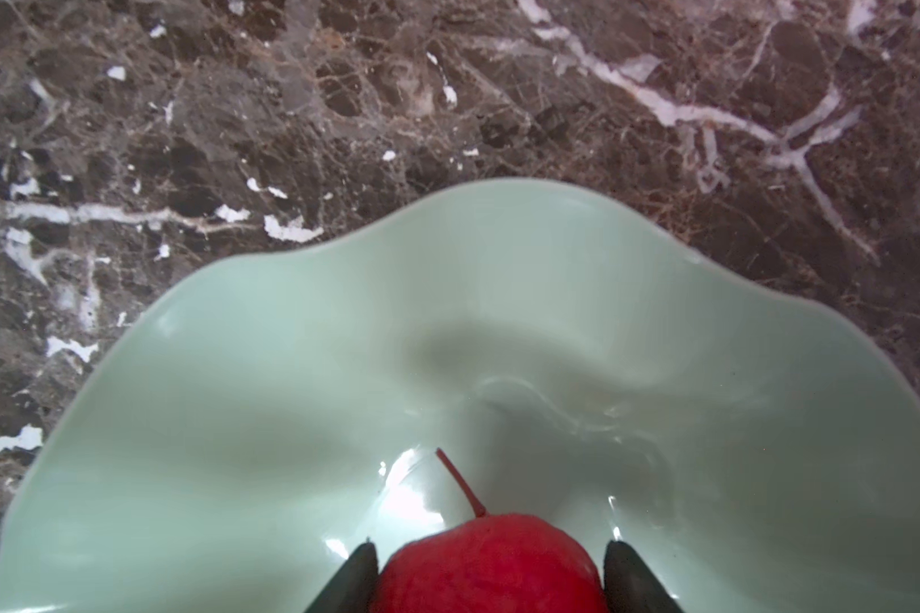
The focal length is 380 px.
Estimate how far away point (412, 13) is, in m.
0.133
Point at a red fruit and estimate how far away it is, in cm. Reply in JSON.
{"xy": [488, 597], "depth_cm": 6.9}
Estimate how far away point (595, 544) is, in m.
0.132
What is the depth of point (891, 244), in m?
0.136
